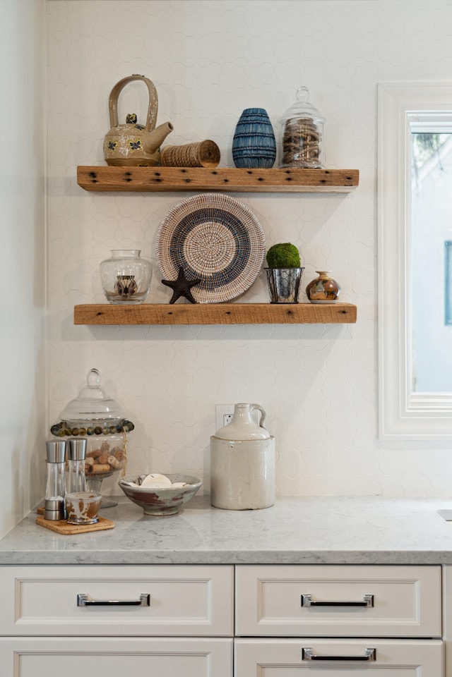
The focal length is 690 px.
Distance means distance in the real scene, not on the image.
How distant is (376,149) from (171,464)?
1238 mm

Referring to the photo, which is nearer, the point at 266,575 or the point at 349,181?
the point at 266,575

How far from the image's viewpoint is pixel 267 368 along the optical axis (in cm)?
228

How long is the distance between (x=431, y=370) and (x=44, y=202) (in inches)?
55.7

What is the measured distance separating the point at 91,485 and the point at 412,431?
3.46 feet

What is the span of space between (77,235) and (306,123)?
0.82 m

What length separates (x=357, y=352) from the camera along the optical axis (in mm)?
2289

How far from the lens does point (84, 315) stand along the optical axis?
2064 millimetres

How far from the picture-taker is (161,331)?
2.28m

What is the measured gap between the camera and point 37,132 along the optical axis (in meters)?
2.16

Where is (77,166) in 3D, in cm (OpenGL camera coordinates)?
(-49, 56, -225)

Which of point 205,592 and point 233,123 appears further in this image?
point 233,123

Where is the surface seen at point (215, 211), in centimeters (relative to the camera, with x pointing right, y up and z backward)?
(-3, 40, -220)

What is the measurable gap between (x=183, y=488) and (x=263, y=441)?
282 millimetres

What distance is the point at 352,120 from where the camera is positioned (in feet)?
7.47

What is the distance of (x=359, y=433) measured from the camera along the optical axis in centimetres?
229

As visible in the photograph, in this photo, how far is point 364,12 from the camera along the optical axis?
2.27 m

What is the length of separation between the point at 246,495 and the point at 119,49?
58.6 inches

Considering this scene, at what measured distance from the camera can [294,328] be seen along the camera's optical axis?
229cm

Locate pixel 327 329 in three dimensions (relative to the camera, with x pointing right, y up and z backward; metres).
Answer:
(0.34, 0.03, -2.29)

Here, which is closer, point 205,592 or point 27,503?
point 205,592
